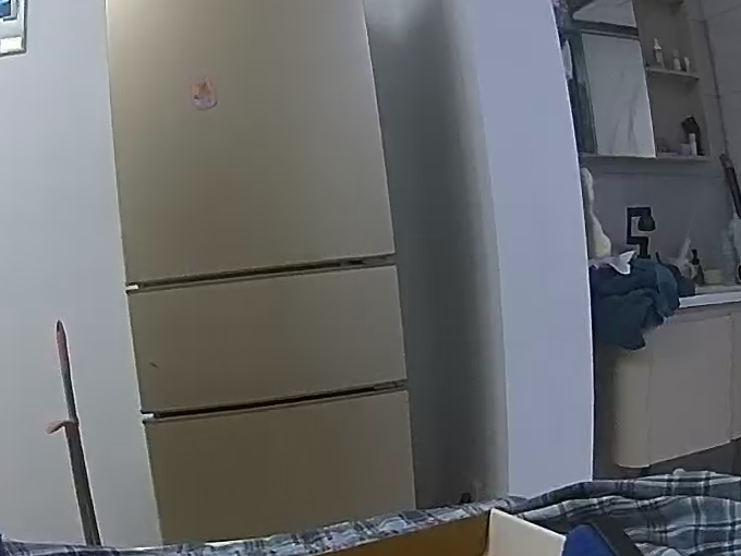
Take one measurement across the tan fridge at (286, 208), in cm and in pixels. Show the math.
Real span: about 51.2 cm
Edges: (121, 225), (387, 198)
Apparent span = sqrt((387 - 121)^2 + (225 - 198)^2) = 267 px
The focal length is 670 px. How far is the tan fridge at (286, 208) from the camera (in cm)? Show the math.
Depth = focal length * real span / apparent span = 670 * 51.2 / 267 = 128.5 cm
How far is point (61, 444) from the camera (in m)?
1.704
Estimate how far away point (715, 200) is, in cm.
192.4
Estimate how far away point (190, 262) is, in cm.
123.7
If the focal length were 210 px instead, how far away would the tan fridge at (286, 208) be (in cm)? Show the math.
Depth = focal length * real span / apparent span = 210 * 51.2 / 267 = 40.3 cm
